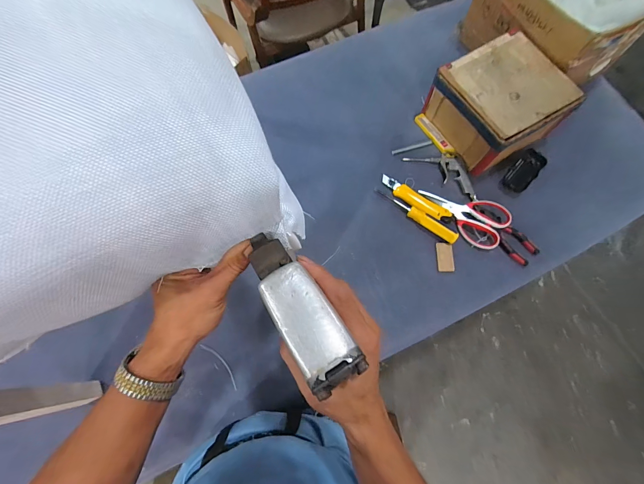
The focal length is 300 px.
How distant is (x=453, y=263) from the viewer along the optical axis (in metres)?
0.64

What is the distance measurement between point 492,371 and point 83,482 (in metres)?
1.43

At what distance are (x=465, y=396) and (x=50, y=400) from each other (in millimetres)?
1338

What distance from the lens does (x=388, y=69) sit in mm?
816

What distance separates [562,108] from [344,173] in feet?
1.51

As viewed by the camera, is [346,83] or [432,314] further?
[346,83]

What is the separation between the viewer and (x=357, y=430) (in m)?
0.26

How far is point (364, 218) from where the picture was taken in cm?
66.9

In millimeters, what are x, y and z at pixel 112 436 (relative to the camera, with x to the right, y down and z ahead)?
(-176, 162, 253)

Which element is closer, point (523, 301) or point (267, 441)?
point (267, 441)

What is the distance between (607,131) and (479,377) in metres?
0.99

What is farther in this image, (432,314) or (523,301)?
(523,301)

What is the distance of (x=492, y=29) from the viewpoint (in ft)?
2.39

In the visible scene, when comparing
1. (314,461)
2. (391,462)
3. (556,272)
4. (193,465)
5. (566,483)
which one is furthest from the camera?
(556,272)

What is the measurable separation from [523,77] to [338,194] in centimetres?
45.8

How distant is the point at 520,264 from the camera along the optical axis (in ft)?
2.10

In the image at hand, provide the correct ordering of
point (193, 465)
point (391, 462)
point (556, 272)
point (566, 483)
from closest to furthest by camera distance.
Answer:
point (391, 462) < point (193, 465) < point (566, 483) < point (556, 272)

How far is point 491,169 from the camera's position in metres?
0.72

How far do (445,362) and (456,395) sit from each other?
0.13 m

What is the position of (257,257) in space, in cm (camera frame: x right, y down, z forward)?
(-5.4, 1.3, 25.3)

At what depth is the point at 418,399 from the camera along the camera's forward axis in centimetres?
125.4

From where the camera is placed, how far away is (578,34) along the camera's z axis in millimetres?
588

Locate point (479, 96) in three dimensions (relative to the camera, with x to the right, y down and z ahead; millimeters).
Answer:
(323, -298, 620)
